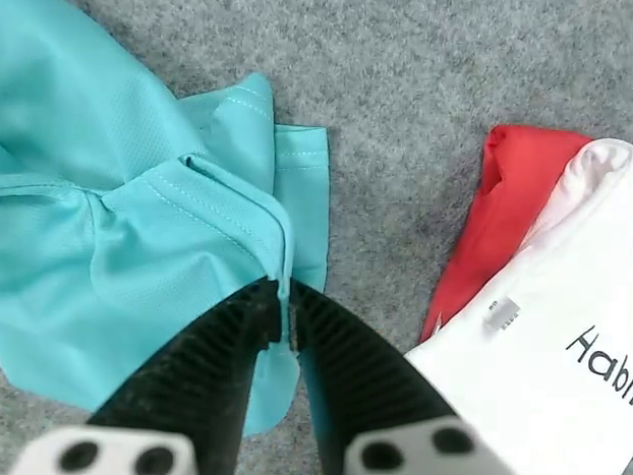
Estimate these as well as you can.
1. how far between the spot at (526, 144) and the teal shirt at pixel (94, 196)
Roughly is fine. Reply in plain English.
Measured in 3D, the distance from the spot at (526, 144) to the teal shirt at pixel (94, 196) is 18 centimeters.
2. Quick one: depth of the teal shirt at pixel (94, 196)? Roughly is fine. Reply in plain English.
Judging by eye, the teal shirt at pixel (94, 196) is 18 centimeters from the camera.
3. From where the camera stands, is the spot at (132, 349) or the spot at (619, 10) closer? Reply in plain English.
In the depth comparison of the spot at (132, 349) and the spot at (619, 10), the closer one is the spot at (132, 349).
4. Which sits further from the lens, the spot at (377, 171) or the spot at (94, 50)? Reply in plain English.
When the spot at (94, 50) and the spot at (377, 171) are compared by camera distance, the farther is the spot at (377, 171).
5. Can you tell how far the spot at (513, 305) is from the camera? Roughly is fine. Reply in plain English.
From the lens, the spot at (513, 305) is about 20 centimeters away.
6. depth from camera for the spot at (526, 144)
Roughly is fine. Reply in plain English.
The camera is separated from the spot at (526, 144) by 20 centimeters.
7. Depth reading at the spot at (626, 168)? Roughly is fine. Reply in plain English.
The photo places the spot at (626, 168) at a depth of 20 centimeters.
